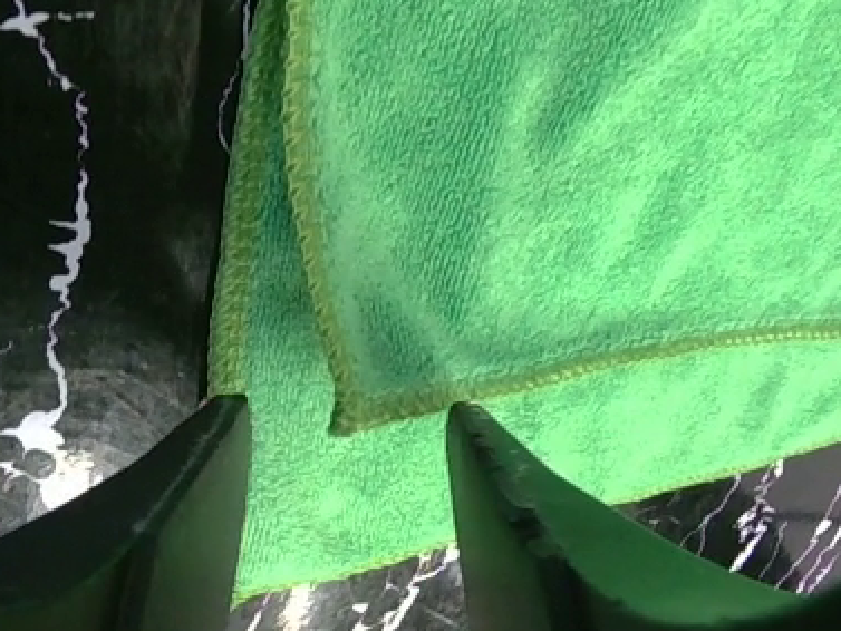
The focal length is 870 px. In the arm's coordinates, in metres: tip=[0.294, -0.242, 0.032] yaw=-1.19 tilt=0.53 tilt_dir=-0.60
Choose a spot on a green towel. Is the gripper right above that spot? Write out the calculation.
Green towel: at (654, 139)
Where the gripper would land: (334, 411)
Gap right in the image ≈ 0.072 m
Gap up in the image ≈ 0.036 m
Image right, in the arm's axes = (cos(yaw), sin(yaw)) = (cos(-1.19), sin(-1.19)) = (0.372, -0.928)
Image up, in the arm's axes = (-sin(yaw), cos(yaw)) = (0.928, 0.372)
Move = gap right × image right + gap up × image up = 0.072 × (0.372, -0.928) + 0.036 × (0.928, 0.372) = (0.060, -0.053) m
Goal = tip + move = (0.294, -0.242) + (0.060, -0.053) = (0.354, -0.295) m
Distance to move = √(0.060² + (-0.053)²) = 0.080 m
Lined up (within 0.02 m)? 0.080 ≥ 0.02, so no
